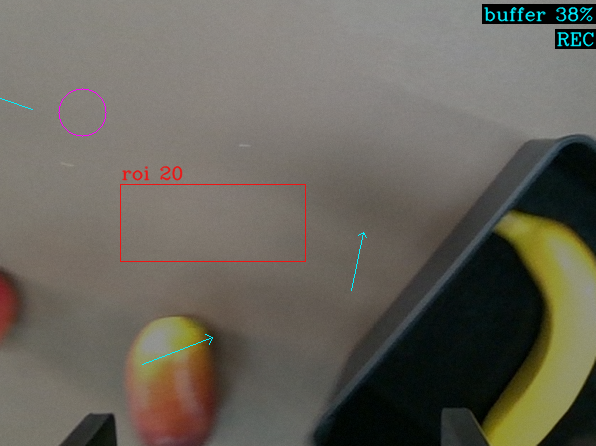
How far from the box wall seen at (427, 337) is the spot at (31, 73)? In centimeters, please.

36.2 cm

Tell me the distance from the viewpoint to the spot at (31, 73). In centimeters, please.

42.3 cm

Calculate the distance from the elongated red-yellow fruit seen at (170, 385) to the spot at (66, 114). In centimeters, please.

22.2 cm

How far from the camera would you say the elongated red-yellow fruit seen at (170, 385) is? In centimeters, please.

41.7 cm

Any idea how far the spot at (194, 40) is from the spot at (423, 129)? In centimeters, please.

17.4 cm

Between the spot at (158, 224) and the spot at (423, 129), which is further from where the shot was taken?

the spot at (158, 224)

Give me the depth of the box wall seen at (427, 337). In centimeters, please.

41.5 cm

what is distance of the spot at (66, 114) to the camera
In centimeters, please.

42.6 cm

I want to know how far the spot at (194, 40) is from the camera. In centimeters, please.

39.2 cm

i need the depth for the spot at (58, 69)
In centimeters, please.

41.8 cm

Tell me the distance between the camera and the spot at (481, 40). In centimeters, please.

35.4 cm

